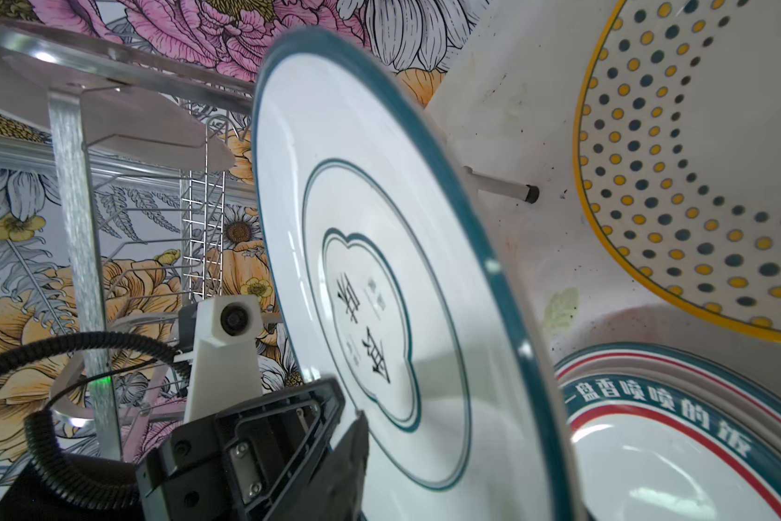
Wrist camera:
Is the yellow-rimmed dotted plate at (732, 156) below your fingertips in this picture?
No.

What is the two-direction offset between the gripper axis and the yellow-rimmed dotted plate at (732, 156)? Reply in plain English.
The sideways and vertical offset from the gripper's axis to the yellow-rimmed dotted plate at (732, 156) is 15.0 centimetres to the right and 5.8 centimetres up.

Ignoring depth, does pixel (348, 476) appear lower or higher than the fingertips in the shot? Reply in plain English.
In the shot, pixel (348, 476) appears lower than the fingertips.

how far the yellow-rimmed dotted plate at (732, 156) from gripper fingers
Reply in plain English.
The gap from the gripper tips to the yellow-rimmed dotted plate at (732, 156) is around 19.1 centimetres.

